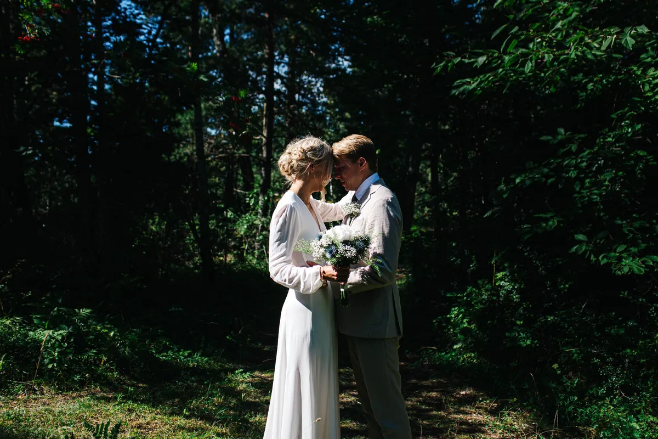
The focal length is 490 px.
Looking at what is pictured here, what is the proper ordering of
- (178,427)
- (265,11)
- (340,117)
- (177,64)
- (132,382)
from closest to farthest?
(178,427)
(132,382)
(177,64)
(265,11)
(340,117)

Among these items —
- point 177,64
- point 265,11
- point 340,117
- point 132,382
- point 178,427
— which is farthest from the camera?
point 340,117

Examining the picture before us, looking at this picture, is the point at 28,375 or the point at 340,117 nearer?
the point at 28,375

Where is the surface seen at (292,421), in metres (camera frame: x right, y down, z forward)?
(-0.24, 1.33, 3.21)

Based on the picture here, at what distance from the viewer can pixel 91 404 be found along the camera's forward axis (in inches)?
182

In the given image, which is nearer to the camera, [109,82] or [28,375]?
[28,375]

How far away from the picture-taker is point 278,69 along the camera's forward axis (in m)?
15.2

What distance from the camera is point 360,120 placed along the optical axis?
8.56m

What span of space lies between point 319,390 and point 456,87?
4.97 m

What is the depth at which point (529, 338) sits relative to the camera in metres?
5.57

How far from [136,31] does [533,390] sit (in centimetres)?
729

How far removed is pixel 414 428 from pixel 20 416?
3.53 metres

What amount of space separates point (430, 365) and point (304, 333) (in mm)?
3793

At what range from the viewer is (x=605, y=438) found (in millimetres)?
4234

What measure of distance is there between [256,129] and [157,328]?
304 cm

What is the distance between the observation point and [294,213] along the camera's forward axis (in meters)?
3.23

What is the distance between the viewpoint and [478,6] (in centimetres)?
725

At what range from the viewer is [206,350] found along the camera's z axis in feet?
21.4

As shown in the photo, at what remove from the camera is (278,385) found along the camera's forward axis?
335 centimetres

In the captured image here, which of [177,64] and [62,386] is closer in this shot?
[62,386]

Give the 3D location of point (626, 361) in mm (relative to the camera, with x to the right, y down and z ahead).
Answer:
(2897, 1380, 4742)

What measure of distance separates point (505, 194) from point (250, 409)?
3621 millimetres

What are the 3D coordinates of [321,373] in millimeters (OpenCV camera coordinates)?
(-49, 1031, 3254)
